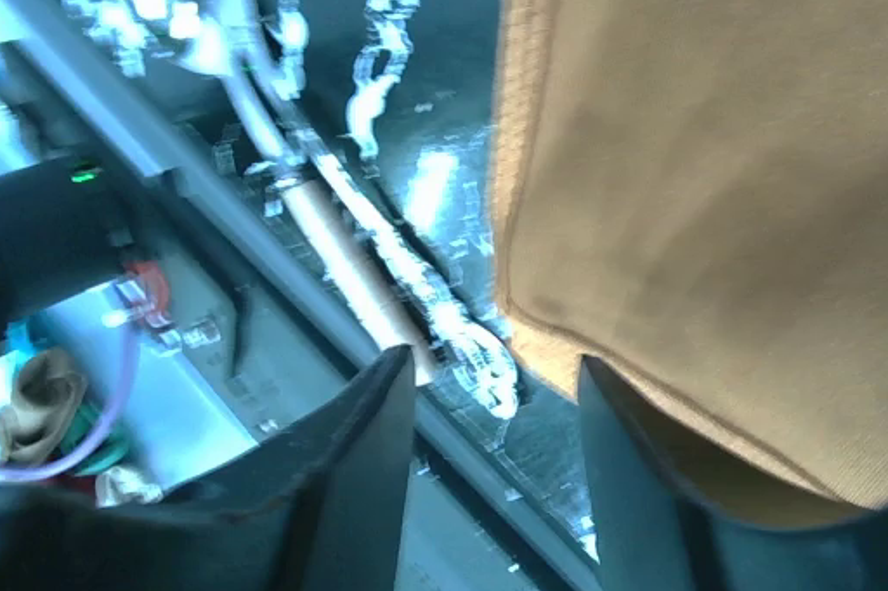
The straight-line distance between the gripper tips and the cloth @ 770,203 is 7 centimeters.
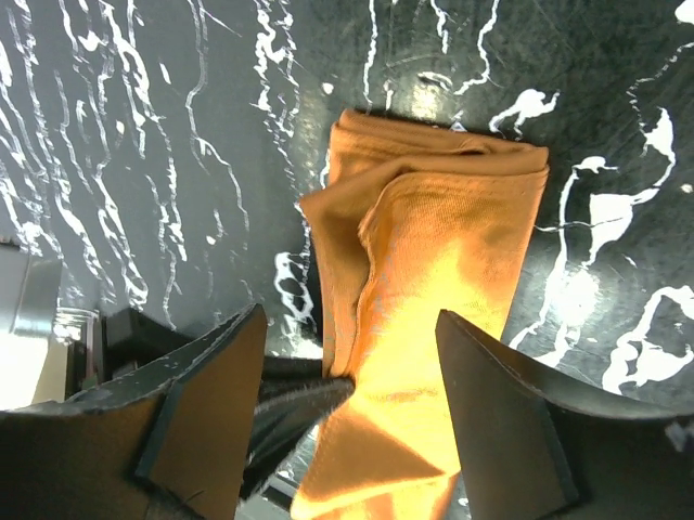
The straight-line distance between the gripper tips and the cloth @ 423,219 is 5 centimeters.
